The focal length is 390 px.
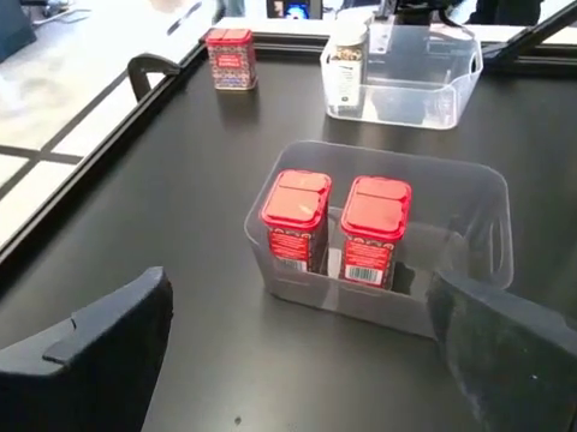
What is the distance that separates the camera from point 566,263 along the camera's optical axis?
377mm

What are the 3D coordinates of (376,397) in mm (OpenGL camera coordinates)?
(67, -139, -298)

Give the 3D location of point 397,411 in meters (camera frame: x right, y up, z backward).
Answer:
(0.080, -0.145, -0.291)

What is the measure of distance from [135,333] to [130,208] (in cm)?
41.2

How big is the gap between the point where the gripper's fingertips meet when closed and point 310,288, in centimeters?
22.3

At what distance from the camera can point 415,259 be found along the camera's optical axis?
1.254 feet

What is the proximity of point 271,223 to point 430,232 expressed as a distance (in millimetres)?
181

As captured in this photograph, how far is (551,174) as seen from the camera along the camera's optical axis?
18.21 inches

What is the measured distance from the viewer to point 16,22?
292.7cm

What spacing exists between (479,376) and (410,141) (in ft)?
1.53

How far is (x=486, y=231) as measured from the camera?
13.57 inches

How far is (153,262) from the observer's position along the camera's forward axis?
39.8cm

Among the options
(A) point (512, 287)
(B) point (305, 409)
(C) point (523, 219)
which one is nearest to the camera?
(B) point (305, 409)

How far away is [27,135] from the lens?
2.19 m

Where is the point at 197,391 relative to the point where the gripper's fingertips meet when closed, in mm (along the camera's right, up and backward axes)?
(-76, -121, -195)

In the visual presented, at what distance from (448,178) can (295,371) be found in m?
0.22

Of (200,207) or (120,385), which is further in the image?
(200,207)

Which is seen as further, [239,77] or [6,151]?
[6,151]

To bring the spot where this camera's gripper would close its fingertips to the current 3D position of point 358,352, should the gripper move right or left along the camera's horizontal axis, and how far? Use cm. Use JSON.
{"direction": "right", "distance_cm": 5.4}

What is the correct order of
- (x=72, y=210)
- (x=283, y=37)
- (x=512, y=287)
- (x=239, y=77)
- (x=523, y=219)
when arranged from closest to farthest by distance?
(x=512, y=287), (x=523, y=219), (x=72, y=210), (x=239, y=77), (x=283, y=37)

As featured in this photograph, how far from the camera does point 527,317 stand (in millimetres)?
76

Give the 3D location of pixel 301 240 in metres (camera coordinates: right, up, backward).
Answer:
(0.009, -0.020, -0.317)

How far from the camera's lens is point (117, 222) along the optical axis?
44.0 cm

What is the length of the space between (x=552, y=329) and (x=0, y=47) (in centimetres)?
380.4

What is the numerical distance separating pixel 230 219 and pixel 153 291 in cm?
35.2

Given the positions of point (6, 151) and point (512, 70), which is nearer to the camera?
point (512, 70)

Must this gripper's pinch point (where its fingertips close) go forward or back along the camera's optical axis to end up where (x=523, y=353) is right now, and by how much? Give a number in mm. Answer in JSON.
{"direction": "back", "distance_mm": 36}
